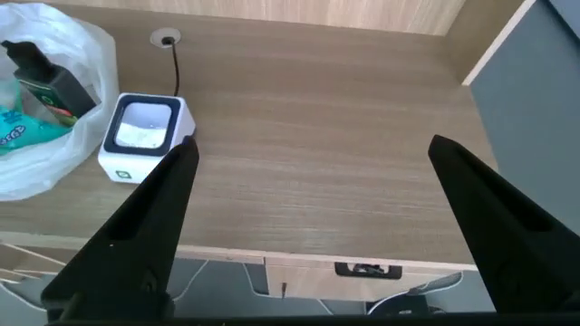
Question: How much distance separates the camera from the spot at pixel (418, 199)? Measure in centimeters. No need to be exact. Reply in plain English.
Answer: Somewhere near 44 cm.

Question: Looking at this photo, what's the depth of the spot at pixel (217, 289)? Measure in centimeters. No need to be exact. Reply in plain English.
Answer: 102 cm, roughly.

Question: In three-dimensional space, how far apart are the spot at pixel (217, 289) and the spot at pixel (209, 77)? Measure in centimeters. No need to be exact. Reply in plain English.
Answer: Estimated: 78 cm.

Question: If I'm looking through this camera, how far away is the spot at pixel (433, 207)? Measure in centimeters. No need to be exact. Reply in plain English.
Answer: That's 43 cm.

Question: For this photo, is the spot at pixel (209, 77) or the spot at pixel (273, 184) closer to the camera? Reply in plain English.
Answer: Going with the spot at pixel (273, 184).

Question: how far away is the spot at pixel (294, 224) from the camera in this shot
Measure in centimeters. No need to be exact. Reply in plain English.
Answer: I'd say 40 cm.

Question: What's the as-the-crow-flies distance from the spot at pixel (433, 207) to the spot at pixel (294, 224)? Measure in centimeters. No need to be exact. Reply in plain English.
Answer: About 21 cm apart.

